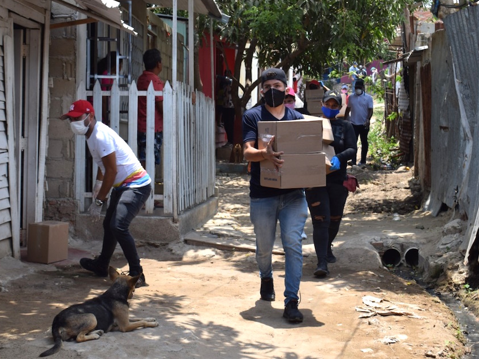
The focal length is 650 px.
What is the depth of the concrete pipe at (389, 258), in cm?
739.5
